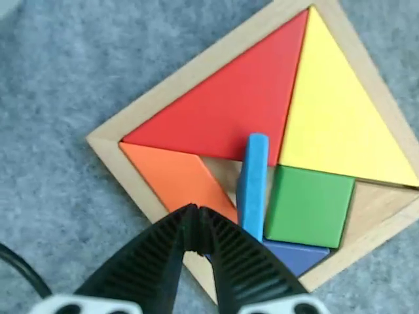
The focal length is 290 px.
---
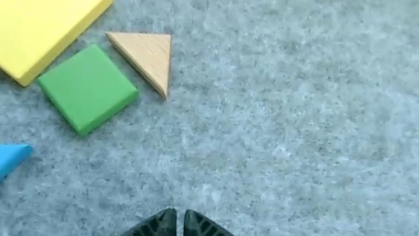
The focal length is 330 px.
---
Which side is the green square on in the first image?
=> Right
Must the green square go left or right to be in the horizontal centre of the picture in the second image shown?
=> Right
